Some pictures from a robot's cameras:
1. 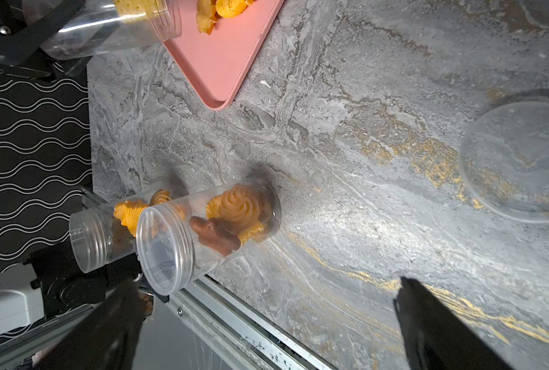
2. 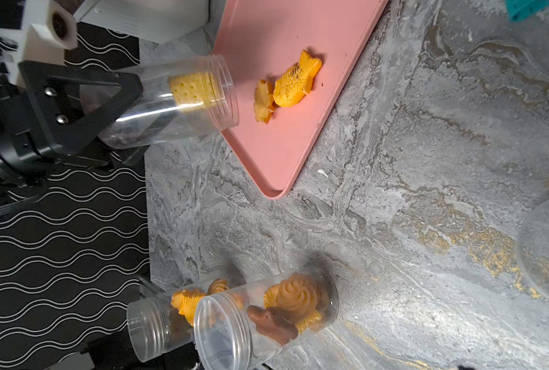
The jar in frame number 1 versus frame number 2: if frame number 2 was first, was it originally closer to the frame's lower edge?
yes
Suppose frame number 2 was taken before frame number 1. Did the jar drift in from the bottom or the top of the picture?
the bottom
